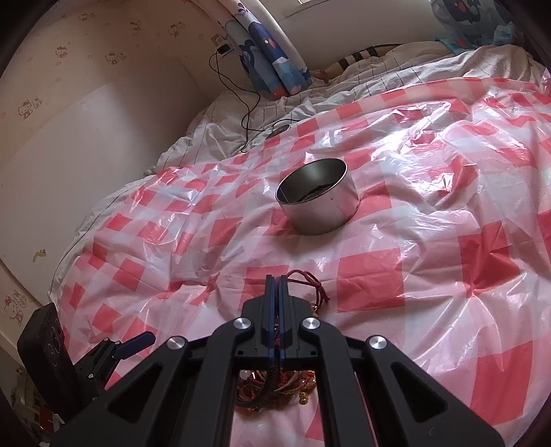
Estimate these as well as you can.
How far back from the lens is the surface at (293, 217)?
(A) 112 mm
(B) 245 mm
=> B
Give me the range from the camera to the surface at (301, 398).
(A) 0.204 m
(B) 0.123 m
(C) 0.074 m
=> B
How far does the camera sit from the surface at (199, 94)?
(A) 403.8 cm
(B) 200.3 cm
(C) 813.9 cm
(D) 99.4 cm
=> D
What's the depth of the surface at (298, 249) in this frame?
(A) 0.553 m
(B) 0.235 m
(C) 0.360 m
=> B
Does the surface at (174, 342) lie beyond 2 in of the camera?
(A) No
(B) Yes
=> B
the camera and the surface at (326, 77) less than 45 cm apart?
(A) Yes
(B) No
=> B
